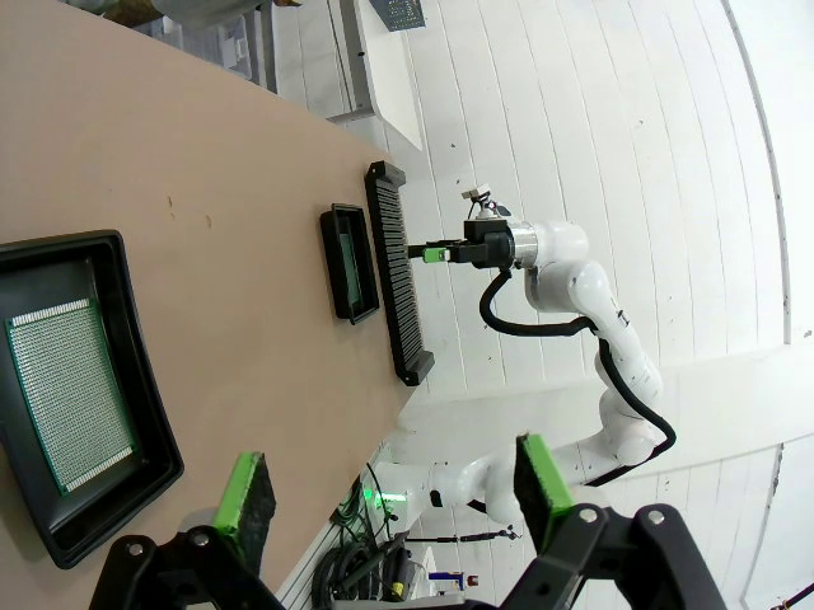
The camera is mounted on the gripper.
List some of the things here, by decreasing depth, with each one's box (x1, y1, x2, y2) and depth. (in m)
clear plastic container: [136, 15, 252, 80]; 1.758 m
white table: [329, 0, 422, 150]; 1.212 m
black slotted rack: [365, 161, 434, 386]; 0.937 m
black plastic tray: [321, 205, 379, 324]; 0.764 m
green perforated circuit board: [5, 299, 136, 494]; 0.247 m
black plastic tray: [0, 231, 183, 568]; 0.240 m

